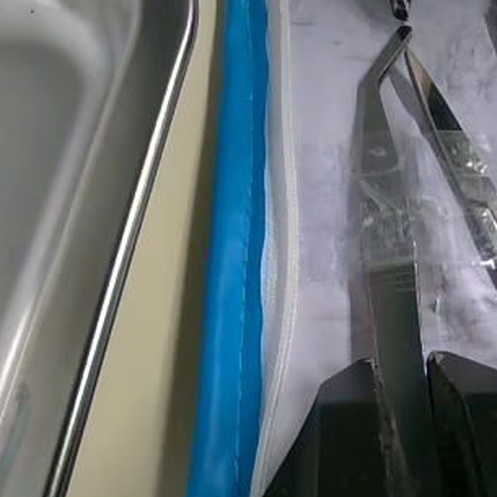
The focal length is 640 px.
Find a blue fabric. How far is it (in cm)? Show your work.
Position in the image: (230, 373)
Endpoints: (204, 321), (261, 325)
Size in pixels = √((261 − 204)² + (325 − 321)²) = 57 px
True size ≈ 1.0 cm
Distance from the camera = focal length × true size / size in pixels = 640 × 1.0 / 57 = 11.2 cm
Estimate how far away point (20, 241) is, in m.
0.136
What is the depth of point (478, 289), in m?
0.118
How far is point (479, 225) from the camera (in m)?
0.125
